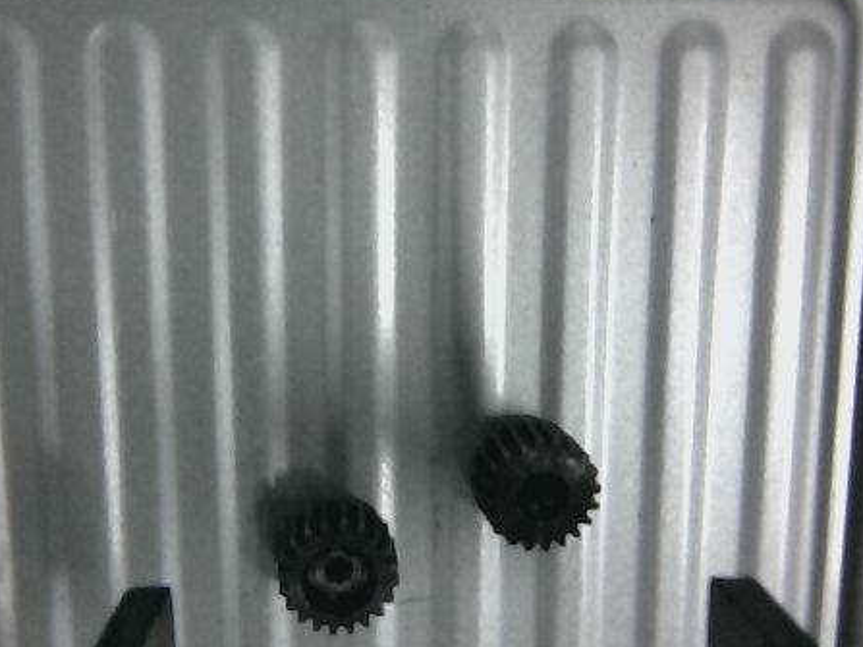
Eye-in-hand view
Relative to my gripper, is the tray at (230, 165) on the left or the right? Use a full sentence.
Horizontally, the tray at (230, 165) is offset from the gripper to the left.
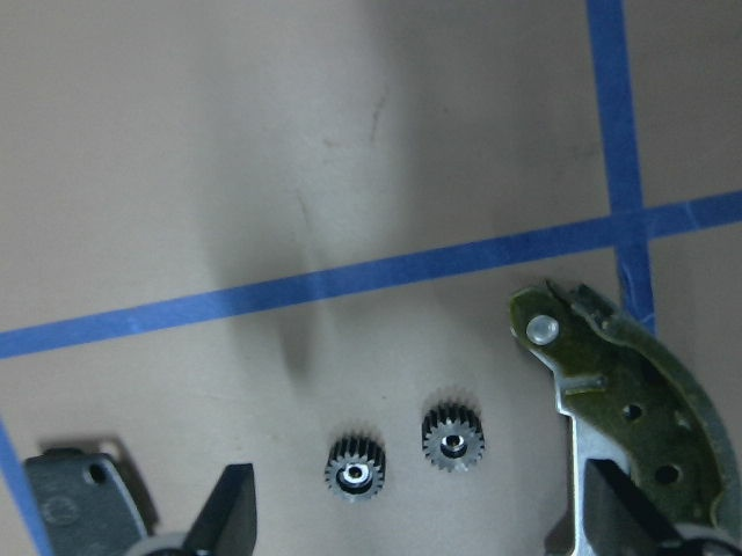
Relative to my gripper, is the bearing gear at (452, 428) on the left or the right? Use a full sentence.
Horizontally, the bearing gear at (452, 428) is offset from the gripper to the right.
